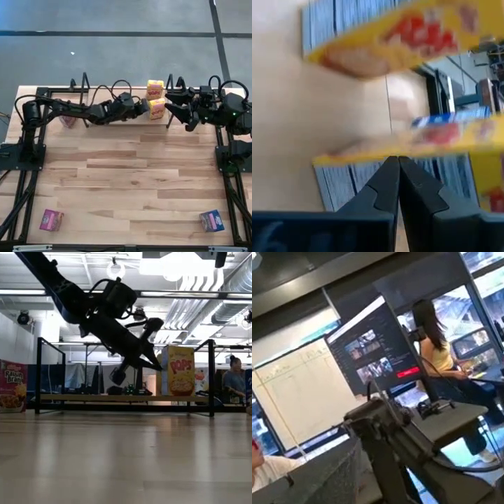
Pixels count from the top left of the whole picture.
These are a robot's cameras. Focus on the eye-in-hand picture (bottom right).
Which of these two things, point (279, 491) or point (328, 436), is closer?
point (279, 491)

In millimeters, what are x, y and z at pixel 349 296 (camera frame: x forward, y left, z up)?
(3529, 301, 882)

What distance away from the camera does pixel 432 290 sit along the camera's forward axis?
3.60 meters

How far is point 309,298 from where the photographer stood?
3.50 metres

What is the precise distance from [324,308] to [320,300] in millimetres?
91

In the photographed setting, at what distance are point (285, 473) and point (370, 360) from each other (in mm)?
686

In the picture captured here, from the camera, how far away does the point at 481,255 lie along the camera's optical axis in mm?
3633

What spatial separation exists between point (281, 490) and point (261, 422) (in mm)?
3601

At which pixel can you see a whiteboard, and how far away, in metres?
(303, 390), 3.195 metres

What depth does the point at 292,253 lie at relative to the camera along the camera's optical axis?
3448mm

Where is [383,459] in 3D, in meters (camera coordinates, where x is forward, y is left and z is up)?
(0.558, -0.010, -0.144)

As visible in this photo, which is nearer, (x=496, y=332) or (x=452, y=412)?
(x=452, y=412)

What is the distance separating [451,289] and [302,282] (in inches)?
64.48

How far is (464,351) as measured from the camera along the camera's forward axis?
3.60 m

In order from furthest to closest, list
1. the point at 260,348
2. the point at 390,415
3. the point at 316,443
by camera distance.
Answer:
the point at 260,348
the point at 316,443
the point at 390,415

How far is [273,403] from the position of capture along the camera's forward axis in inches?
124.60

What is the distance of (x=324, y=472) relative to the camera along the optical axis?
76 millimetres

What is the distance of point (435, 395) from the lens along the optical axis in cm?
141.0
